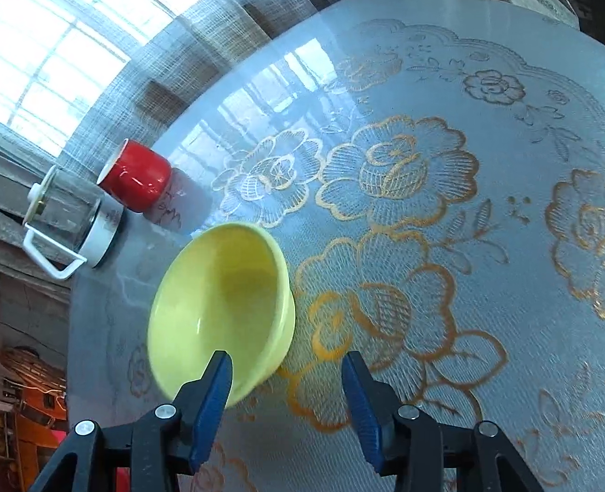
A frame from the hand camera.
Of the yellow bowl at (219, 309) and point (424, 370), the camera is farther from the yellow bowl at (219, 309).
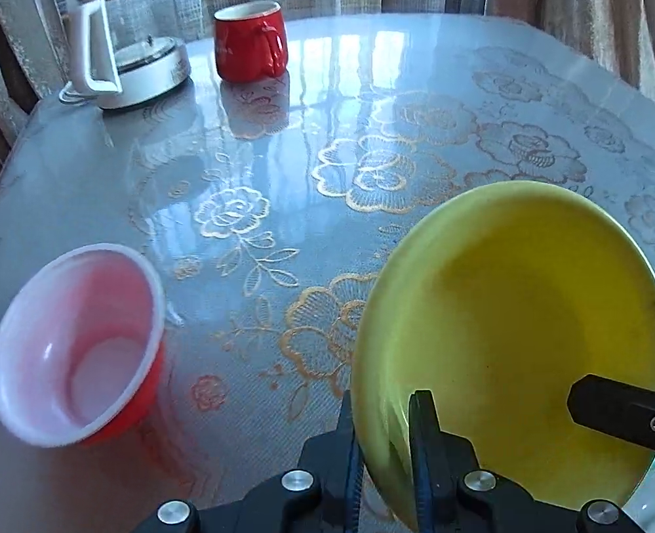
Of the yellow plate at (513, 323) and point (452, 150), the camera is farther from point (452, 150).
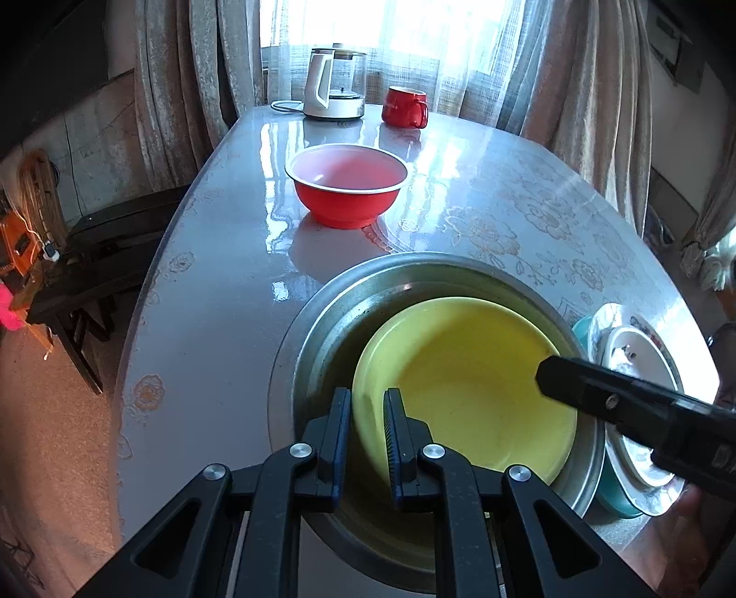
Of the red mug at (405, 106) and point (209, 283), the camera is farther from the red mug at (405, 106).
